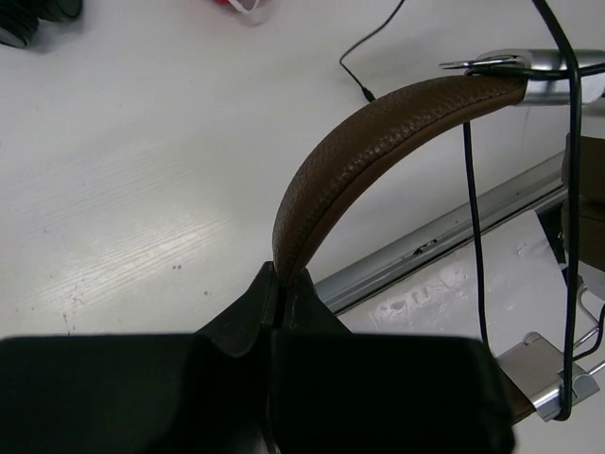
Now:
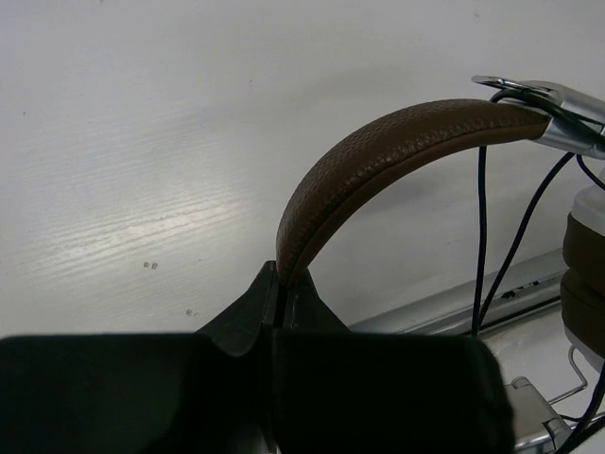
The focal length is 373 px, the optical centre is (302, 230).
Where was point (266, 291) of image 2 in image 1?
on the gripper
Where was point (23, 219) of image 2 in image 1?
[93, 251]
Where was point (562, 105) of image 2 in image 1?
moved
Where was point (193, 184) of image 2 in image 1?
[196, 212]
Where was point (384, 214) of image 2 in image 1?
hidden
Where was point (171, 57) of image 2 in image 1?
[169, 134]
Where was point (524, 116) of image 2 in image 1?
moved
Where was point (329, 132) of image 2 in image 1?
[277, 165]
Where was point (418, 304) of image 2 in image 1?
[352, 265]
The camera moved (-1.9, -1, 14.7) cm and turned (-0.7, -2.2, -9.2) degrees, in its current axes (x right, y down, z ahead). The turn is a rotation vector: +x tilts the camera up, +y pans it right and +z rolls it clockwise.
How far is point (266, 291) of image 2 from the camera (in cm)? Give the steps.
Same point in image 1: it moves with the camera, so can't triangulate
Depth ≈ 10.9 cm
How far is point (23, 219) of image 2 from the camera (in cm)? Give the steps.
Same point in image 1: (93, 251)
Lens distortion: small
Corrected for the turn = (93, 251) rotated by (0.7, 2.2, 9.2) degrees = (111, 214)
Shift in x = 111 - 23 = 88 px
Pixels from centre = 111 - 302 = -191 px
Depth = (focal length × move right - pixels from centre × move ahead) / shift = (373 × (-1.9) - (-191) × 14.7) / 88 = (-708.7 - (-2807.7)) / 88 = 2099 / 88 = 23.9 cm
